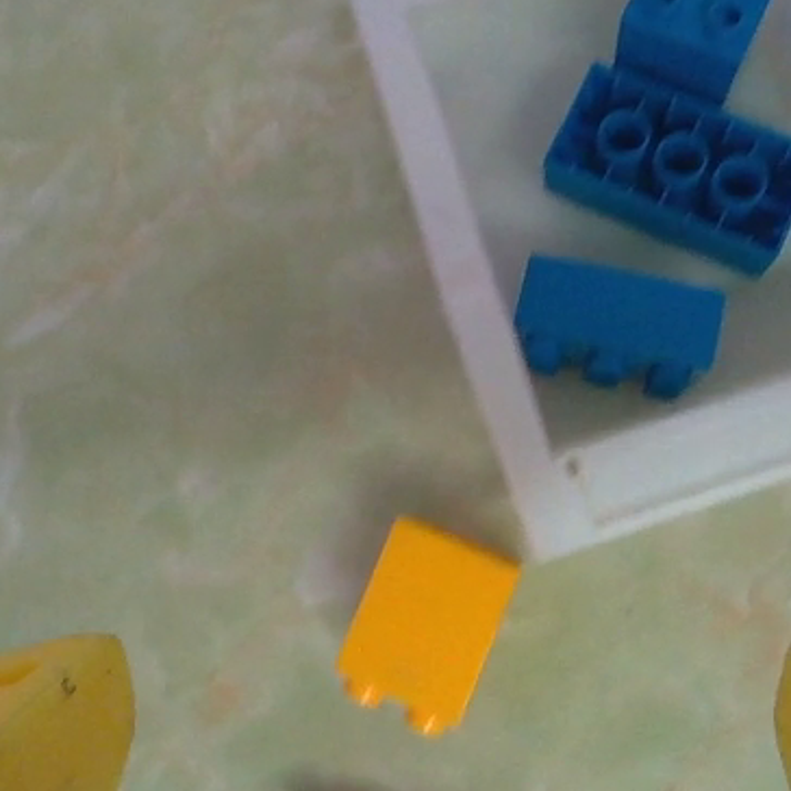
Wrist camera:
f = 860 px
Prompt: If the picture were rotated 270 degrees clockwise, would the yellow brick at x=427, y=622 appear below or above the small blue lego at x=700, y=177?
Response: Below.

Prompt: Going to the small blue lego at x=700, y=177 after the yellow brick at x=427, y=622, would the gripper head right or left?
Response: Right.

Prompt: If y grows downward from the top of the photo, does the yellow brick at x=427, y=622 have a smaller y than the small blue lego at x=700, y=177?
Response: No.

